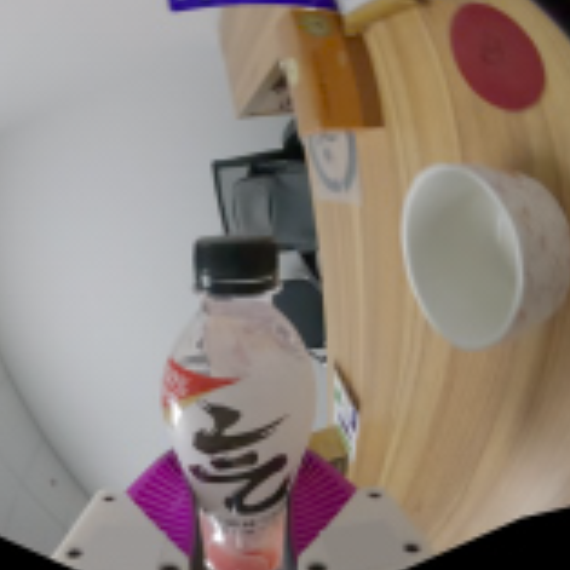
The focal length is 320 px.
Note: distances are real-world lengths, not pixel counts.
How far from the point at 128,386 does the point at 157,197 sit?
45.56 inches

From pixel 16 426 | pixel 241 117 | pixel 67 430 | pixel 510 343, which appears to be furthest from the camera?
pixel 67 430

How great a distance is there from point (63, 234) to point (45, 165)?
1.372ft

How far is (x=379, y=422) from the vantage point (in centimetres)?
46.1

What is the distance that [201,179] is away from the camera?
1.49 m

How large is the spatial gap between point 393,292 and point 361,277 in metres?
0.09

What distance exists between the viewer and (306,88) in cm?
27.6

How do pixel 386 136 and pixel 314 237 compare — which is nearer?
pixel 386 136

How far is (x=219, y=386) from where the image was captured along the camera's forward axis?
0.268 ft

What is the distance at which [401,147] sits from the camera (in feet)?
0.92

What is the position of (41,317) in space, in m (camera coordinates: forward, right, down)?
(1.473, -1.430, 0.155)

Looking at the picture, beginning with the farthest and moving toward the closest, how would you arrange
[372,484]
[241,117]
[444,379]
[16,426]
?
[16,426]
[241,117]
[372,484]
[444,379]

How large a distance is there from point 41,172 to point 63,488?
2.30 m

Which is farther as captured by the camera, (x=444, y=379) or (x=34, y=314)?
(x=34, y=314)

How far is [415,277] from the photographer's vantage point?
0.578 ft

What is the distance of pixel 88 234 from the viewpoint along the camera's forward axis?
4.674ft

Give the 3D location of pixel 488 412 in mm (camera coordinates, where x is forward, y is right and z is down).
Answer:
(215, 181, 100)

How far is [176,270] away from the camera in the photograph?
1.60 metres

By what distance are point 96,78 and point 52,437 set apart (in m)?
2.46

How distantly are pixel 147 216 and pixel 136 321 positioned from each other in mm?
593

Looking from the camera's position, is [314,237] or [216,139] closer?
[314,237]

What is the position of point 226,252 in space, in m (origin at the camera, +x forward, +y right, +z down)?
(0.089, -0.016, -0.009)

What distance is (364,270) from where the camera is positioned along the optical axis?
43.7cm
